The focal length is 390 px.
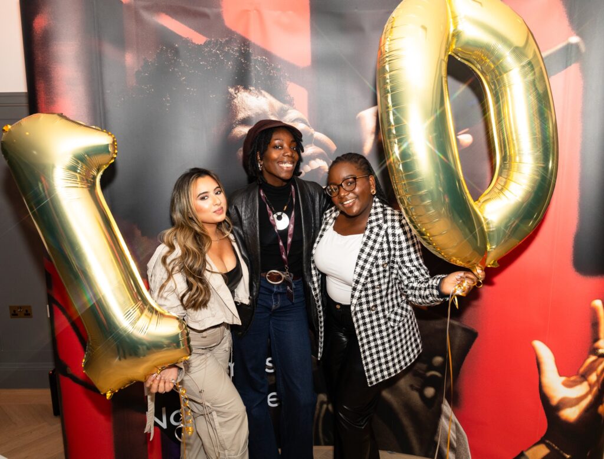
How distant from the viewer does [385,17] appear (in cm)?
188

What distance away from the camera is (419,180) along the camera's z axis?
1281 mm

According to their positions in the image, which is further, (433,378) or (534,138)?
(433,378)

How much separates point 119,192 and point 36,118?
2.10ft

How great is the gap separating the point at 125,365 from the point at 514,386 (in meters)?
1.89

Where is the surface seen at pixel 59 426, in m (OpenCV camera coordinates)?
(-1.50, 1.22, 2.44)

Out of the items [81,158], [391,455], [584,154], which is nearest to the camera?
[81,158]

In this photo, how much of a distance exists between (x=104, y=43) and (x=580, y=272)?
252cm

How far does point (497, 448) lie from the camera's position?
6.98ft

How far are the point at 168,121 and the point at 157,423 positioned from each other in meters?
1.62

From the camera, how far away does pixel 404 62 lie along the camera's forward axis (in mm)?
1271

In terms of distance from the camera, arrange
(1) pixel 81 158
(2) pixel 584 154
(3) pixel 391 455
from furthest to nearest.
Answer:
(3) pixel 391 455 > (2) pixel 584 154 > (1) pixel 81 158

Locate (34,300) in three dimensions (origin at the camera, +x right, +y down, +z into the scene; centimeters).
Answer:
(-175, 46, 258)

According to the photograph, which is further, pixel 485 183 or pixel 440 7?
pixel 485 183

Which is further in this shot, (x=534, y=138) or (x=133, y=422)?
(x=133, y=422)

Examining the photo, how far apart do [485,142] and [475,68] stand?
48 centimetres

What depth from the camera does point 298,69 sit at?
1938mm

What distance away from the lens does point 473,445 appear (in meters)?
2.15

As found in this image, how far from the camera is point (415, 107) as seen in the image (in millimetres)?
1262

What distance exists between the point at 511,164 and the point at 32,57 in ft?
6.80

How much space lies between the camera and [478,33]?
1414mm

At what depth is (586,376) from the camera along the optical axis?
1.98m

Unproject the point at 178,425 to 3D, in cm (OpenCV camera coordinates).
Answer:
(-68, 108, 217)
